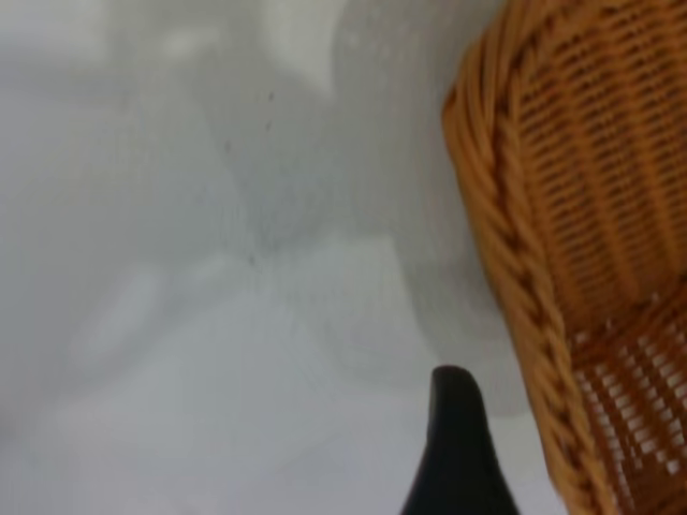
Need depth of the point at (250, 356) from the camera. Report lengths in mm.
241mm.

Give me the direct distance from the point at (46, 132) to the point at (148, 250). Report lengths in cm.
4.7cm.

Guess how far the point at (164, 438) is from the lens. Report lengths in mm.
242mm.

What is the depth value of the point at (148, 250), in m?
0.220m.

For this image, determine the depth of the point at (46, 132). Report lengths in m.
0.201m.

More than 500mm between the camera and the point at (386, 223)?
No.

